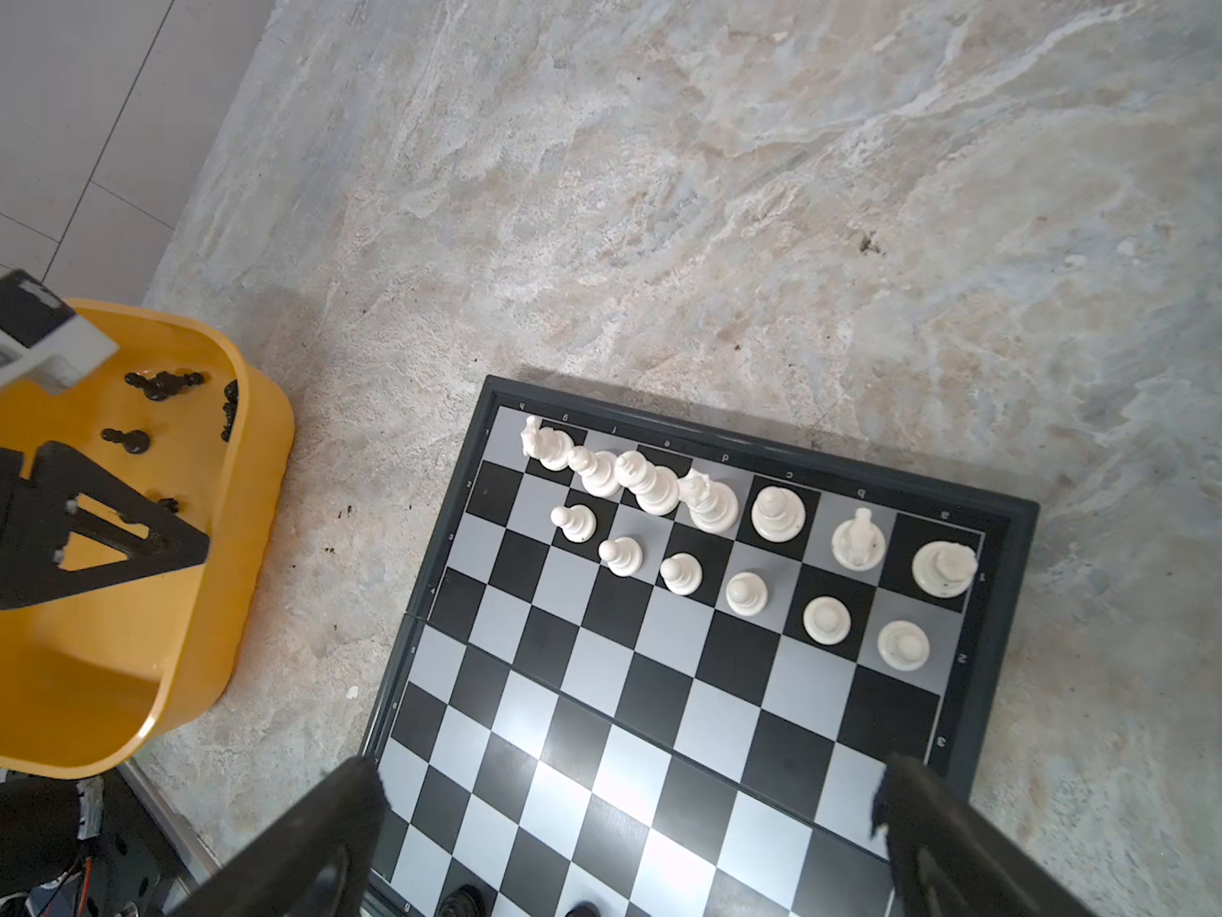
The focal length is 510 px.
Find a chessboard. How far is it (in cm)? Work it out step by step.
Position in the image: (630, 743)
Endpoints: (399, 633), (975, 768)
Size in pixels = √((975 − 399)² + (768 − 633)²) = 592 px
Physical size ≈ 25.1 cm
Depth = focal length × physical size ÷ size in pixels = 510 × 25.1 ÷ 592 = 21.6 cm
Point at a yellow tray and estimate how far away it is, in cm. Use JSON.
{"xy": [50, 685], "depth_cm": 33.7}
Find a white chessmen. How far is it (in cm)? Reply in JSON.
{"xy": [945, 565], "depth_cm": 17.8}
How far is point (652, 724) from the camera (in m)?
0.212
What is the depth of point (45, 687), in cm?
33.6
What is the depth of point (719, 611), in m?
0.211
